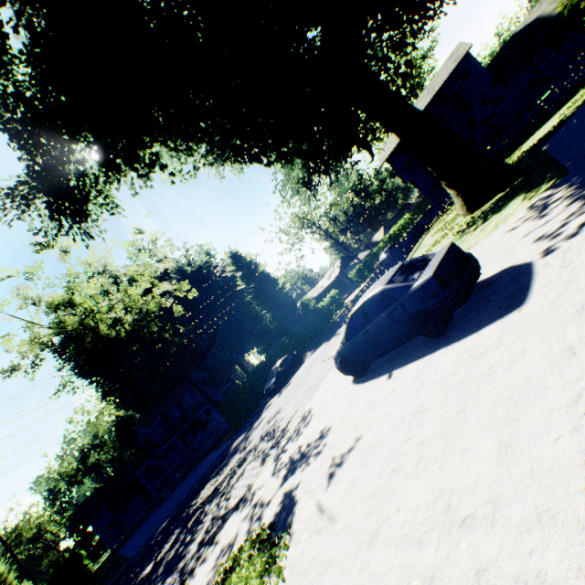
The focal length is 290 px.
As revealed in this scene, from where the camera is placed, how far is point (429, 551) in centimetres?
264

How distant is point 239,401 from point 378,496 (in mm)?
24866

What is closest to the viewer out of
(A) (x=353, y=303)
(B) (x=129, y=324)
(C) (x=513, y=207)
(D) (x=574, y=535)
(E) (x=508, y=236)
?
(D) (x=574, y=535)

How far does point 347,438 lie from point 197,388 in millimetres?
26199

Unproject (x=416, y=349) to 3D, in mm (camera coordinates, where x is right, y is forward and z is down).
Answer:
(2832, 6688, 1306)

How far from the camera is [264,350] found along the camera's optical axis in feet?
235

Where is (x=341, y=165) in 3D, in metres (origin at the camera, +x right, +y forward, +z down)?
(4.25, 25.42, -11.00)

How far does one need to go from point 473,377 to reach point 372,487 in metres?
2.09

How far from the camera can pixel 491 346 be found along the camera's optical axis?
435cm

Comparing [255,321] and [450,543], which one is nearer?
[450,543]

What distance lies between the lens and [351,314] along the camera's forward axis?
25.5ft

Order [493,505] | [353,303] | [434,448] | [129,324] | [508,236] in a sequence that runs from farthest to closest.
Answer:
[129,324] → [353,303] → [508,236] → [434,448] → [493,505]

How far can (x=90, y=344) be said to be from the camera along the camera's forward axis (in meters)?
24.8

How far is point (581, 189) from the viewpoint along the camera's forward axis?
613cm

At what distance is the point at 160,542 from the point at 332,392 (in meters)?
12.3

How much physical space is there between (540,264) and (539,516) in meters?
4.39

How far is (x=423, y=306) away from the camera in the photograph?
6.02m

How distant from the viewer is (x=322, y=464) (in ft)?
19.6

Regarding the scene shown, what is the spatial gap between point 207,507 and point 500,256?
13.3 metres

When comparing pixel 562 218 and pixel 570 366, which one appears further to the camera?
pixel 562 218

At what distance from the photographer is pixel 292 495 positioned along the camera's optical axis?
5.98 metres

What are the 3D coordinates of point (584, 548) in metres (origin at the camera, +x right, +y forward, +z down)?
(1.82, 1.82, 1.60)

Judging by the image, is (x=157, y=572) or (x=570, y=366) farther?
(x=157, y=572)
